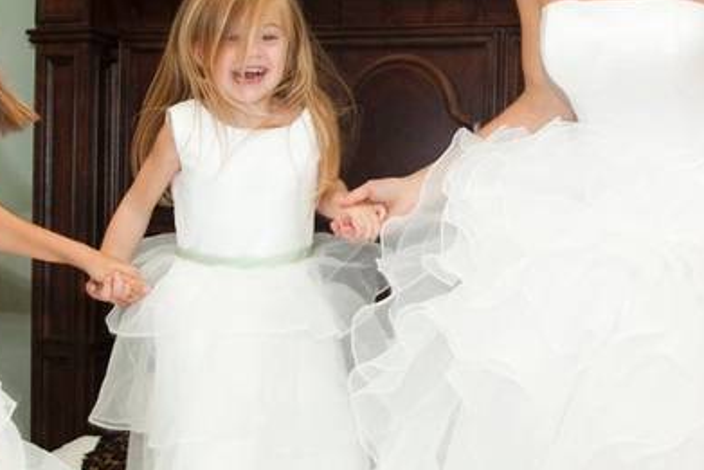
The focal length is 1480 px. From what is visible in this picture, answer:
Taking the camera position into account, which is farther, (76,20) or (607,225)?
(76,20)

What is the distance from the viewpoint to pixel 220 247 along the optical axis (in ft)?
8.42

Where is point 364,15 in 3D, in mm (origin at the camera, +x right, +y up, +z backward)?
(29, 509, -3424)

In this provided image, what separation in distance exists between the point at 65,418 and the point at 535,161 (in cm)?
173

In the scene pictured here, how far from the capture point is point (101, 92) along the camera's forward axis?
354cm

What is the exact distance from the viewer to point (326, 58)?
10.3 ft

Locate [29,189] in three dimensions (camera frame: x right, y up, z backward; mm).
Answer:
(-815, 114, -3731)

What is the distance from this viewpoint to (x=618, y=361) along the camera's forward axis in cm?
191

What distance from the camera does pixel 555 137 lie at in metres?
2.18

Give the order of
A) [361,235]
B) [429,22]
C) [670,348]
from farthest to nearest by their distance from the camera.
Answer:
1. [429,22]
2. [361,235]
3. [670,348]

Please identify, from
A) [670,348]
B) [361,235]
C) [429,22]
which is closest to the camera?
[670,348]

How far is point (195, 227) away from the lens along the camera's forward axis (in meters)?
2.59

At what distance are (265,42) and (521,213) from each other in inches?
28.8

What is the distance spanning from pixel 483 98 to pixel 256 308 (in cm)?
109

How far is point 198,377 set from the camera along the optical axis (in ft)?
8.09

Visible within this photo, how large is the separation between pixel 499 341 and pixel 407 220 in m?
0.43

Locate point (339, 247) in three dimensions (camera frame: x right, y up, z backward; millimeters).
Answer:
(-23, -23, -2662)

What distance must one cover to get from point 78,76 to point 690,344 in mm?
2006

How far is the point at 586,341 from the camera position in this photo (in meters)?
1.95

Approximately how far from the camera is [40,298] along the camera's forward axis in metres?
3.54

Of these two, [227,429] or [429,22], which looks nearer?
[227,429]

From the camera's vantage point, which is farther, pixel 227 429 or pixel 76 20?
pixel 76 20

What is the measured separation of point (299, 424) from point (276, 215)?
37 cm
